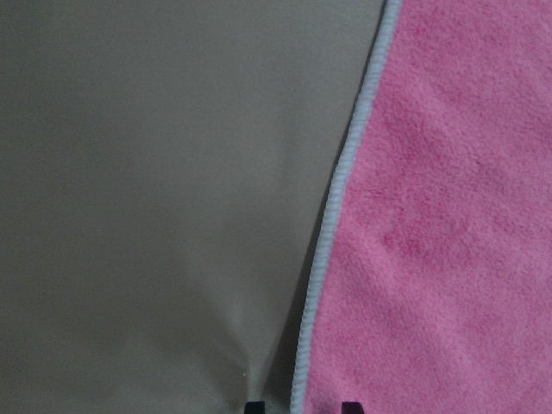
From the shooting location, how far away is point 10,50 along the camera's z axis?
13.3cm

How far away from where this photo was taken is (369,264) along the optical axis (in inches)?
6.54

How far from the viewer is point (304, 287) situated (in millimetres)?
166

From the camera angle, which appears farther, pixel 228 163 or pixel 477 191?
pixel 477 191

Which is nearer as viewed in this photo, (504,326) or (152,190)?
(152,190)

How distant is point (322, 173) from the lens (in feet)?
0.537

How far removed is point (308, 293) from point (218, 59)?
3.84 inches

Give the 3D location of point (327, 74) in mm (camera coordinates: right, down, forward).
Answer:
(21, -54, 161)

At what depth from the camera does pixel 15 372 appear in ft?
0.462

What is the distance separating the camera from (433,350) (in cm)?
17.8

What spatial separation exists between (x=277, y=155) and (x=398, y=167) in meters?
0.052

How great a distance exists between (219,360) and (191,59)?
0.381ft

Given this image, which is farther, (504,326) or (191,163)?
(504,326)

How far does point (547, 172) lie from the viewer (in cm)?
18.7

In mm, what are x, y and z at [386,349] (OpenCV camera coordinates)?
(48, 61, 173)

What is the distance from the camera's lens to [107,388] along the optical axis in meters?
0.149

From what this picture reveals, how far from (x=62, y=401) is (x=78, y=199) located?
7.4 cm

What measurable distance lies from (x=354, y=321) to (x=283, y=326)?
30 millimetres

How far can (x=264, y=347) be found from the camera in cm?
16.4

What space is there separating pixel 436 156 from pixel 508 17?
7.2 cm

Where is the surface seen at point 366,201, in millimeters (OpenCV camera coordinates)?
(37, -3, 166)
